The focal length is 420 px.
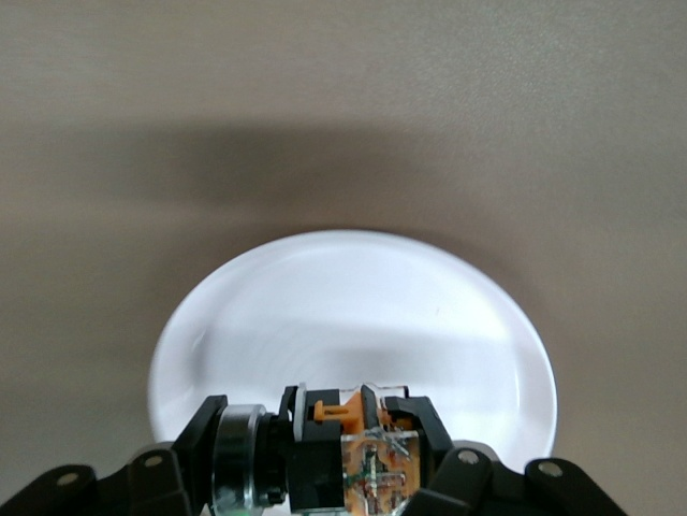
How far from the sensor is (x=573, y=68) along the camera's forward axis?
0.15 meters

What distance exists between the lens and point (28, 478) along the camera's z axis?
0.24 m

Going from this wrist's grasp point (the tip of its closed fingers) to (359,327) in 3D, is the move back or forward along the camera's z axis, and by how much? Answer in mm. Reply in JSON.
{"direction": "forward", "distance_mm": 27}

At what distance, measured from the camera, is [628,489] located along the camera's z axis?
0.21 metres

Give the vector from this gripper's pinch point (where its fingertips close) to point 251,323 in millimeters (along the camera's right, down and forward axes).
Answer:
(-33, -30, 29)

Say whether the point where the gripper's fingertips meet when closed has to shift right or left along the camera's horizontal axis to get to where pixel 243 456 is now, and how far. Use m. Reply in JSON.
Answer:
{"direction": "left", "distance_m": 0.020}

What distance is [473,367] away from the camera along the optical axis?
0.631ft

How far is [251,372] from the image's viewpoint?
203 millimetres

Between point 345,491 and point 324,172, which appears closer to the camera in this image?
point 345,491

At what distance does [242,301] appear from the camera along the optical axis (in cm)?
18.9

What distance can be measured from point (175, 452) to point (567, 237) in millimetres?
166

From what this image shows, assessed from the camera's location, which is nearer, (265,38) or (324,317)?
(265,38)

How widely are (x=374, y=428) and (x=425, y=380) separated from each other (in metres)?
0.08

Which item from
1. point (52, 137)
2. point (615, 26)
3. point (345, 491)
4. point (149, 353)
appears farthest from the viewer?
point (149, 353)

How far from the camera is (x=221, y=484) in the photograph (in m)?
0.12

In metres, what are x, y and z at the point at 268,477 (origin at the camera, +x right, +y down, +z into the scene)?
(-0.023, 0.066, 0.124)

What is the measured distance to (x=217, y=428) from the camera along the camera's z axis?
14.1 centimetres

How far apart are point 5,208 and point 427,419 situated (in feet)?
0.68

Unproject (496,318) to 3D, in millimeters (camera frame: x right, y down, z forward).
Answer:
(65, 25, 179)

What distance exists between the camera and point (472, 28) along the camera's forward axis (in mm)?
152

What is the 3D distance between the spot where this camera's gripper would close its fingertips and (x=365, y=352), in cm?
4.0

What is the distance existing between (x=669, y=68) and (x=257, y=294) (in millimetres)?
184

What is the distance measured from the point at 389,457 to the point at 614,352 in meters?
0.13

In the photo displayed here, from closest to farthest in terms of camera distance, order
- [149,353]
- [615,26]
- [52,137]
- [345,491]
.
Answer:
[345,491], [615,26], [52,137], [149,353]

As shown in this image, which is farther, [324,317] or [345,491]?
[324,317]

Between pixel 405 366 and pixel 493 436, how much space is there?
5.9cm

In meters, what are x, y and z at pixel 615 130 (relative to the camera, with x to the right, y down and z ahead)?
(0.105, -0.050, 0.160)
